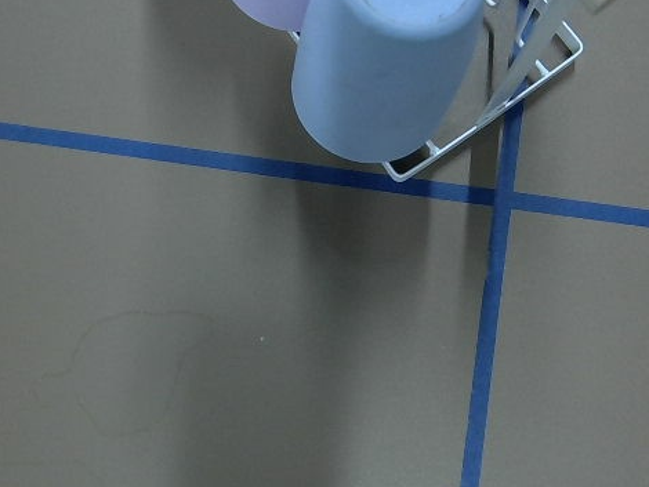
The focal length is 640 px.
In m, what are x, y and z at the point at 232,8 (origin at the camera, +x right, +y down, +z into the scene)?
(-0.056, -0.143, 0.383)

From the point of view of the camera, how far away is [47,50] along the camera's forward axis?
0.388 m

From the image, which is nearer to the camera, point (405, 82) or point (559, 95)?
point (405, 82)

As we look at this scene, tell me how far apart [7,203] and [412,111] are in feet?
0.844

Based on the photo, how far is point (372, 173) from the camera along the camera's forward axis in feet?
1.216

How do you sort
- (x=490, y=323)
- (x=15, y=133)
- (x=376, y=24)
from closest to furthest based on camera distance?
1. (x=376, y=24)
2. (x=490, y=323)
3. (x=15, y=133)

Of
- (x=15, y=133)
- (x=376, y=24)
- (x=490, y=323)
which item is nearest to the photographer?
(x=376, y=24)

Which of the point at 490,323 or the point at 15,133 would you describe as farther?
the point at 15,133

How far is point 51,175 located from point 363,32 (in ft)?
0.794

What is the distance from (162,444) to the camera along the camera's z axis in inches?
14.41

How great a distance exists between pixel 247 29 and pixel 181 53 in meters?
0.042

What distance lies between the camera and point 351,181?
37.1 centimetres

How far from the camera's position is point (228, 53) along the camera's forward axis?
38.1 centimetres

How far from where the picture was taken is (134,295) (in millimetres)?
373

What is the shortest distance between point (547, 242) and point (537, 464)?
123 mm

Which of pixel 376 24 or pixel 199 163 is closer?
pixel 376 24

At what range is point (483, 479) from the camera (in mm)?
354

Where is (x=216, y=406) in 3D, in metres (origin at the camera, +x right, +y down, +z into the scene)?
(-0.061, 0.091, 0.366)

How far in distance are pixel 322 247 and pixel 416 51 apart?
0.168 m

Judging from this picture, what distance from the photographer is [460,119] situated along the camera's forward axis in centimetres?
36.9

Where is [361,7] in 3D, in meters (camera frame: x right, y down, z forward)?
(0.012, -0.081, 0.213)

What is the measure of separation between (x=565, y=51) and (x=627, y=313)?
6.16 inches

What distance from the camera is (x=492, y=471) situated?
1.160ft
